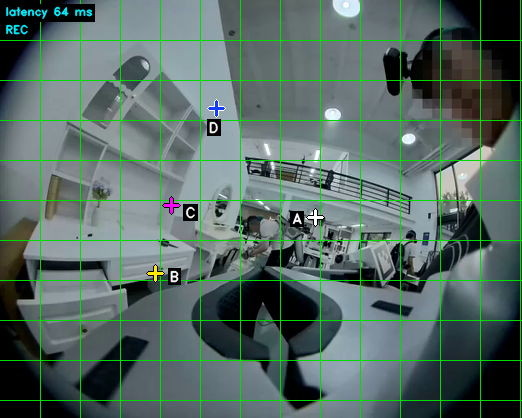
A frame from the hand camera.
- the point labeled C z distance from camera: 1.049 m
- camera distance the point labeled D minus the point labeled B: 0.815 m
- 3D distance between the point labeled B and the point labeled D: 1.974 m
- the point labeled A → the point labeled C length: 6.080 m
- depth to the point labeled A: 5.922 m
